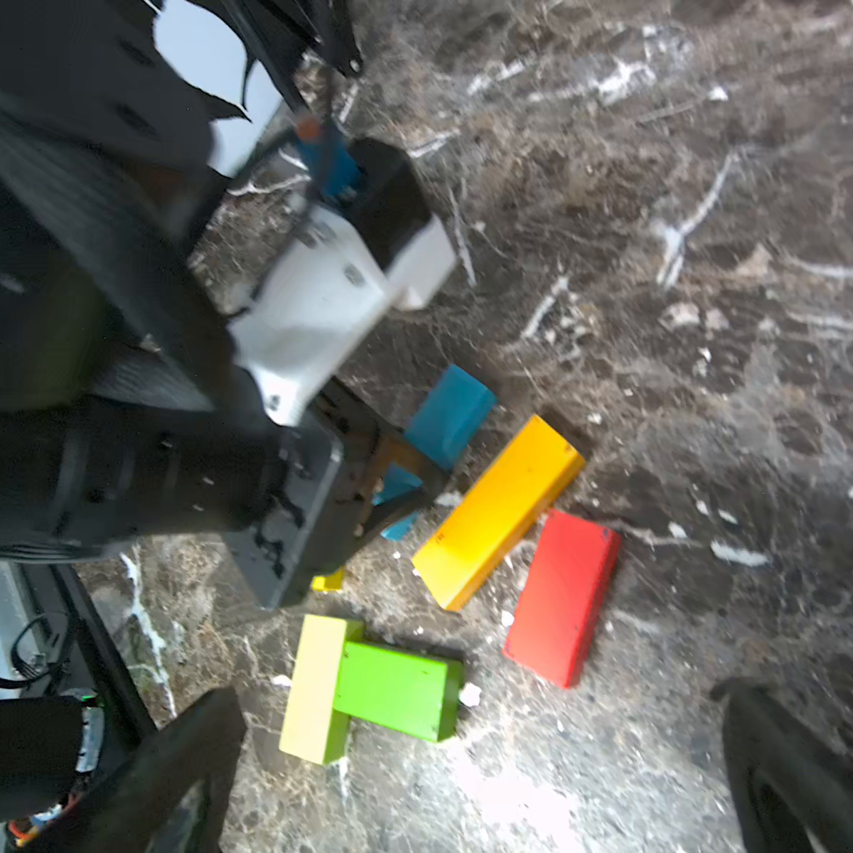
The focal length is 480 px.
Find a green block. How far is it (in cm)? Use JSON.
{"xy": [396, 688], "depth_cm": 21.6}
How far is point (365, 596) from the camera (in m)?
0.258
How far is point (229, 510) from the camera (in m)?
0.161
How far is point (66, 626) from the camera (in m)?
0.369
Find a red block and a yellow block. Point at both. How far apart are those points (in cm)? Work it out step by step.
Red block: pixel (576, 549), depth ≈ 19.7 cm
Yellow block: pixel (538, 463), depth ≈ 21.6 cm
Offset in the image plane ≈ 3.4 cm
Depth offset = 21.6 - 19.7 = 1.9 cm
Straight-line distance = √(offset in the image plane² + depth offset²) = √(3.4² + 1.9²) = 3.9 cm
